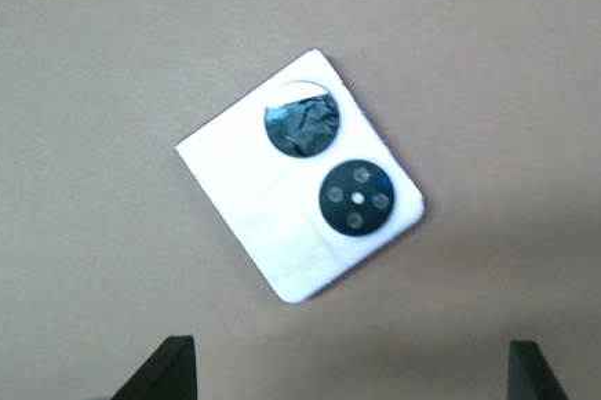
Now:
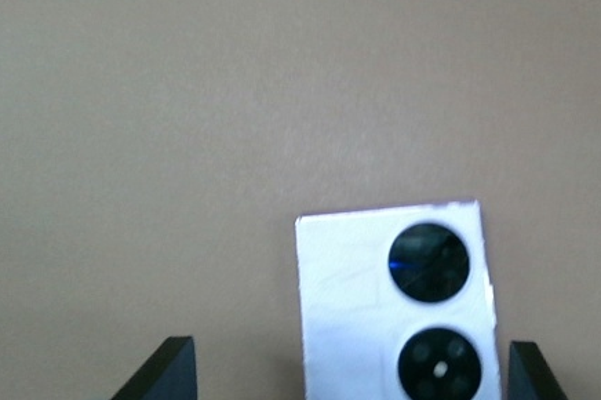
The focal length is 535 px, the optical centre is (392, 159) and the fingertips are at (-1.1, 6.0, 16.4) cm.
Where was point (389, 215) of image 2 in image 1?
[249, 102]
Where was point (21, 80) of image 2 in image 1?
out of view
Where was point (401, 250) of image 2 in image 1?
[274, 123]
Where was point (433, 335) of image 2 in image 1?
[337, 175]
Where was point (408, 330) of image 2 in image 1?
[316, 183]
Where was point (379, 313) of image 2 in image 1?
[285, 183]
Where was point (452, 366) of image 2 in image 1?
[366, 189]
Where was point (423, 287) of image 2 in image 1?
[308, 142]
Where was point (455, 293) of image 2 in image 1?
[336, 131]
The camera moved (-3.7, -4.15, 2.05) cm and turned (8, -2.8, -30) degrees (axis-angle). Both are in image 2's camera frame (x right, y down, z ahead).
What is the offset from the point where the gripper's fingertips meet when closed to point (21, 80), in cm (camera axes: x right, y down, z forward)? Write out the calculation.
Match in image 1: out of view, so can't triangulate
Estimated depth ~ 24.6 cm
Right of the camera ~ -17.3 cm
Down from the camera ~ -3.7 cm
Offset = (right, down, depth) - fingertips = (-17.3, -3.7, 24.6) - (-1.1, 6.0, 16.4) = (-16.2, -9.7, 8.2) cm
Between the fingers? no
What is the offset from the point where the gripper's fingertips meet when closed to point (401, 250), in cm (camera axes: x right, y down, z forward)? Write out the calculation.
Match in image 1: (274, 123)
Lens distortion: small
Without the rotation = (274, 123) rotated by (-8, 2.8, 30) degrees = (315, 148)
Shift in y = 148 - 250 = -102 px
Pixels from centre = 148 - 159 = -11 px
Depth = (focal length * move down - pixels from centre * move ahead) / shift = (535 * (-4.15) - (-11) * 2.05) / (-102) = (-2220.25 - (-22.55)) / (-102) = -2197.7 / (-102) = 21.5 cm
Right of the camera = (x - centre x) * depth / focal length = (401 - 392) * 21.5 / 535 = 0.4 cm
Down from the camera = (y - centre y) * depth / focal length = (250 - 159) * 21.5 / 535 = 3.7 cm
Offset = (right, down, depth) - fingertips = (0.4, 3.7, 21.5) - (-1.1, 6.0, 16.4) = (1.5, -2.3, 5.1) cm
Between the fingers? no
